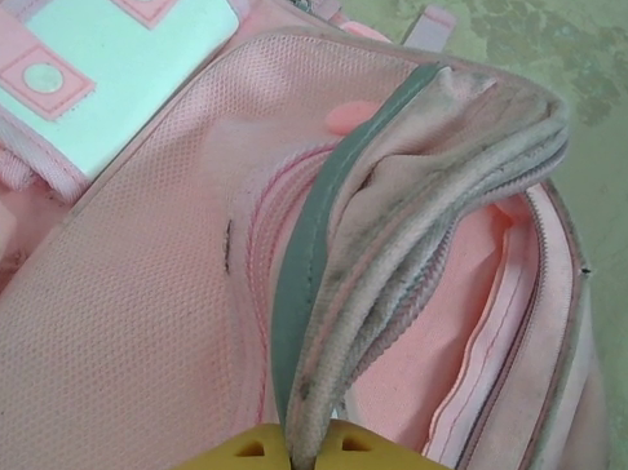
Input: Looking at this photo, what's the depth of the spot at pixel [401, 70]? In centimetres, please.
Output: 21.5 centimetres, roughly.
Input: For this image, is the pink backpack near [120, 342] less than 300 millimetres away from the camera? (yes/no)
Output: yes
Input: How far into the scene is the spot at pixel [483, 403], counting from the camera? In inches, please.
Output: It's about 7.3 inches away.
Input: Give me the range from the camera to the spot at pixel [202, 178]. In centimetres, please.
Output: Depth: 19.0 centimetres.
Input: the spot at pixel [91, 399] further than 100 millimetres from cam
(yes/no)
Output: yes
